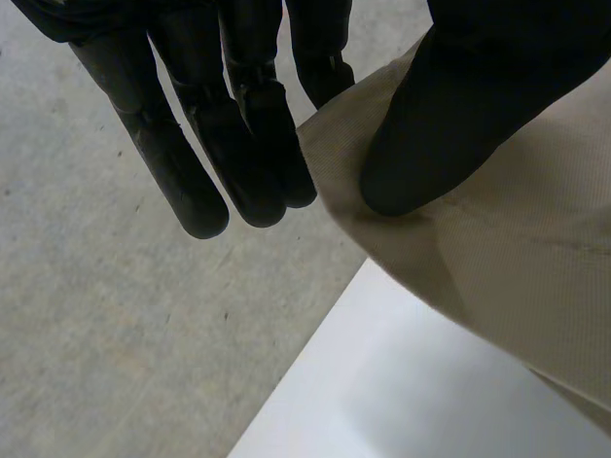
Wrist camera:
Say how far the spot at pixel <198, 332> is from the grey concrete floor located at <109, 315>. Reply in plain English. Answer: Between the spot at pixel <198, 332> and the grey concrete floor located at <109, 315>, the distance is 10.0 cm.
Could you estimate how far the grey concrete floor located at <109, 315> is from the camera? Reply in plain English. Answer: The grey concrete floor located at <109, 315> sits 42.6 cm from the camera.
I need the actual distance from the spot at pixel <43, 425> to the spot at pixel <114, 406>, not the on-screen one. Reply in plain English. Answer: The spot at pixel <43, 425> and the spot at pixel <114, 406> sit about 6.9 cm from each other.
